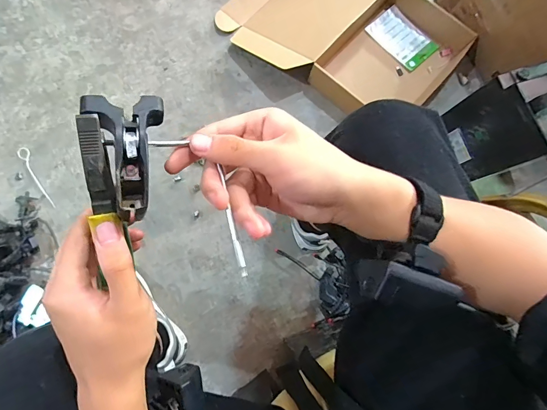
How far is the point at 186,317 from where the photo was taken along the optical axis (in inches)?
31.62

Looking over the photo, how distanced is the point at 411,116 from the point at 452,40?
32.87 inches

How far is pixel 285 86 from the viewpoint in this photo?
0.937 meters

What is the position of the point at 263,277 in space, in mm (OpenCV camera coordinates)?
(-30, 173, 838)

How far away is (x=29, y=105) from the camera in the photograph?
2.769 ft

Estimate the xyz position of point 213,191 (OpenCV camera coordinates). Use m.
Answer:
(-0.038, -0.009, 0.208)

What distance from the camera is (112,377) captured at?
0.223 metres

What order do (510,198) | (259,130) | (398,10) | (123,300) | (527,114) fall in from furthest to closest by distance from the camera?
(398,10) > (527,114) > (510,198) > (259,130) > (123,300)

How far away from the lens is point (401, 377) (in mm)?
397

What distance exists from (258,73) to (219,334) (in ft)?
2.247

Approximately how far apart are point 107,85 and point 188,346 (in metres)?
0.699

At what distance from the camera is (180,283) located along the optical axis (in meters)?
0.813

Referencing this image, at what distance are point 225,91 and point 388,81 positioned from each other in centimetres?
45.2

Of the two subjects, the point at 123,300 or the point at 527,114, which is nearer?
the point at 123,300

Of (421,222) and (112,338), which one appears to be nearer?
(112,338)

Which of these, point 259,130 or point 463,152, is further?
point 463,152

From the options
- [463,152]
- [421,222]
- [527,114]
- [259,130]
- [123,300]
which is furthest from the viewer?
[463,152]

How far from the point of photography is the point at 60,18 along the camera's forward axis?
88.9 cm

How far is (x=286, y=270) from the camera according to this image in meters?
0.853

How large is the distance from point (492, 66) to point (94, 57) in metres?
1.093

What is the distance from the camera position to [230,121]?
23.2 centimetres

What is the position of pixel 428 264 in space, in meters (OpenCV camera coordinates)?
(0.108, 0.041, 0.258)

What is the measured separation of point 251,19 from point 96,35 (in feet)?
1.459
